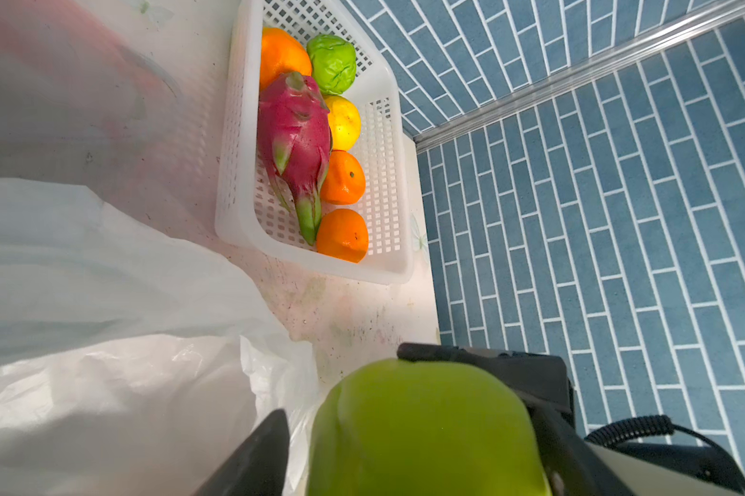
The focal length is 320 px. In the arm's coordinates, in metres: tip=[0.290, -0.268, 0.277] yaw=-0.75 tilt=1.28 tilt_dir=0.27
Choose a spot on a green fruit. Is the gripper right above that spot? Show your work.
Green fruit: at (418, 429)
Going straight down, the gripper lands at: (404, 422)
Gap right in the picture ≈ -0.018 m (measured in the arm's xy plane; from this camera angle, the point appears right of the landing spot)
Gap up in the picture ≈ -0.001 m
Picture right, in the arm's axes = (cos(yaw), sin(yaw)) = (cos(-0.75), sin(-0.75)) = (0.732, -0.682)
Picture up, in the arm's axes = (-sin(yaw), cos(yaw)) = (0.682, 0.732)
Move = gap right * picture right + gap up * picture up = -0.018 * (0.732, -0.682) + (-0.001) * (0.682, 0.732) = (-0.014, 0.012) m
Goal = tip + move = (0.290, -0.268) + (-0.014, 0.012) = (0.276, -0.256) m
Distance to move = sqrt((-0.014)^2 + 0.012^2) = 0.018 m
Lined up (within 0.02 m)? 0.018 < 0.02, so yes
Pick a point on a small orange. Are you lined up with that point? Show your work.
Small orange: at (341, 240)
Going straight down, the gripper lands at: (404, 422)
Gap right in the picture ≈ 0.186 m (measured in the arm's xy plane; from this camera angle, the point appears left of the landing spot)
Gap up in the picture ≈ 0.189 m
Picture right, in the arm's axes = (cos(yaw), sin(yaw)) = (cos(-0.75), sin(-0.75)) = (0.732, -0.682)
Picture up, in the arm's axes = (-sin(yaw), cos(yaw)) = (0.682, 0.732)
Move = gap right * picture right + gap up * picture up = 0.186 * (0.732, -0.682) + 0.189 * (0.682, 0.732) = (0.265, 0.011) m
Goal = tip + move = (0.290, -0.268) + (0.265, 0.011) = (0.555, -0.257) m
Distance to move = sqrt(0.265^2 + 0.011^2) = 0.265 m
Lined up (within 0.02 m)? 0.265 >= 0.02, so no
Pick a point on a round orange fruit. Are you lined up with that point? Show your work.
Round orange fruit: at (284, 57)
Going straight down, the gripper lands at: (404, 422)
Gap right in the picture ≈ 0.045 m (measured in the arm's xy plane; from this camera angle, the point appears left of the landing spot)
Gap up in the picture ≈ 0.342 m
Picture right, in the arm's axes = (cos(yaw), sin(yaw)) = (cos(-0.75), sin(-0.75)) = (0.732, -0.682)
Picture up, in the arm's axes = (-sin(yaw), cos(yaw)) = (0.682, 0.732)
Move = gap right * picture right + gap up * picture up = 0.045 * (0.732, -0.682) + 0.342 * (0.682, 0.732) = (0.266, 0.220) m
Goal = tip + move = (0.290, -0.268) + (0.266, 0.220) = (0.556, -0.048) m
Distance to move = sqrt(0.266^2 + 0.220^2) = 0.345 m
Lined up (within 0.02 m)? 0.345 >= 0.02, so no
